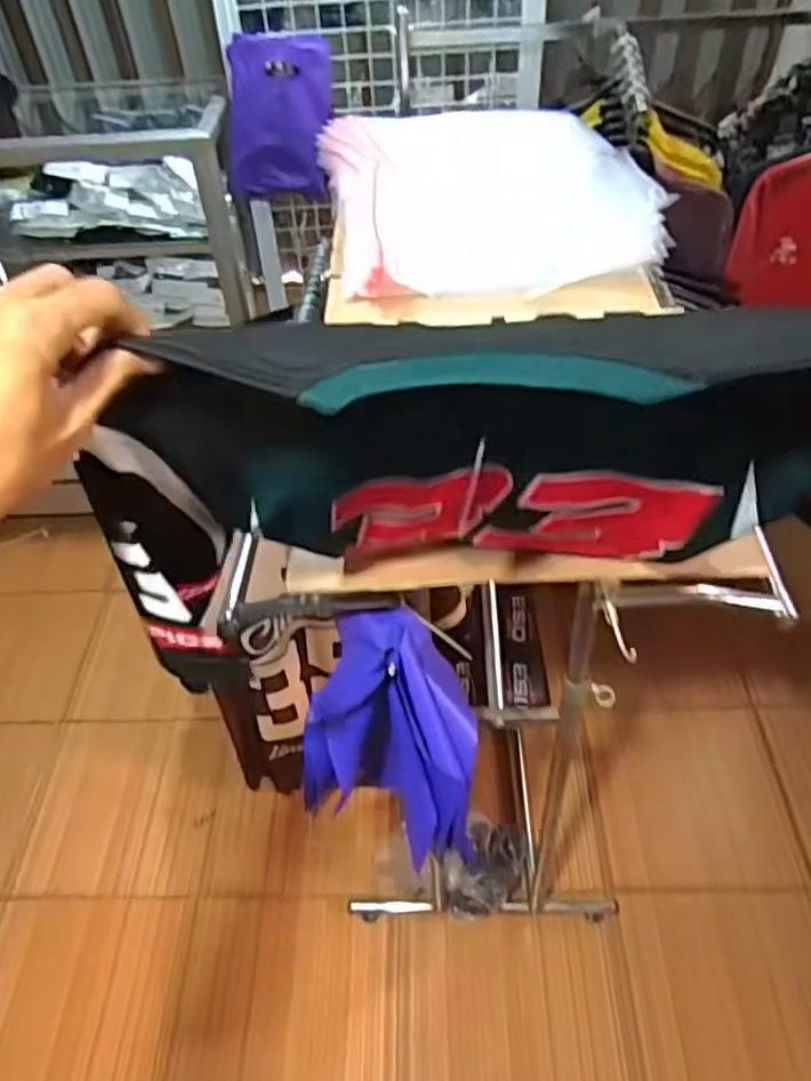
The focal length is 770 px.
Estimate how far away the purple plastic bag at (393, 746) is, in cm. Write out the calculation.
Endpoints: (413, 611), (414, 868)
Physical size ≈ 28.2 cm
Apparent size = √((414 - 413)² + (868 - 611)²) = 257 px
Depth = focal length × physical size / apparent size = 770 × 28.2 / 257 = 84.5 cm
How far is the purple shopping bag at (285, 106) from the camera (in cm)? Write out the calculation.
Endpoints: (278, 33), (281, 195)
Physical size ≈ 32.1 cm
Apparent size = √((281 - 278)² + (195 - 33)²) = 162 px
Depth = focal length × physical size / apparent size = 770 × 32.1 / 162 = 152.6 cm
